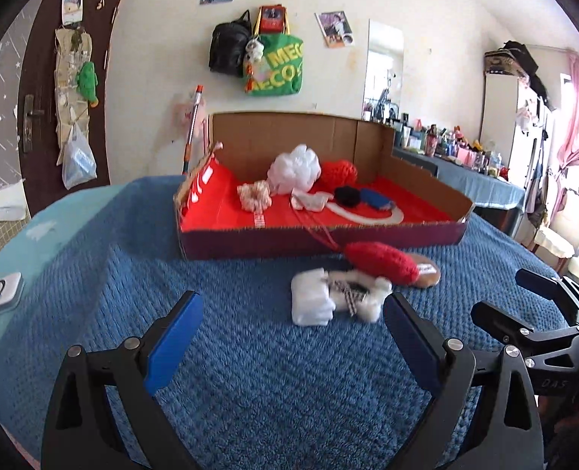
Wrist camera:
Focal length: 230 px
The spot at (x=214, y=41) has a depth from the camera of 838 millimeters.
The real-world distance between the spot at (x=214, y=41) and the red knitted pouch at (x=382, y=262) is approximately 1287 millimeters.
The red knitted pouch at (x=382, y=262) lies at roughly 192 millimeters from the camera.
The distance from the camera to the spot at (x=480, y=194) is 1001 millimeters.
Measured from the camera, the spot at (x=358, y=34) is 1055 millimeters away.
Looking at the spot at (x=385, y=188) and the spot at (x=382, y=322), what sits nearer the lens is the spot at (x=382, y=322).
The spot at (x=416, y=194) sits 362 millimeters from the camera.
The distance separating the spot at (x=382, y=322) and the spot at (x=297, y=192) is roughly 245 millimeters.
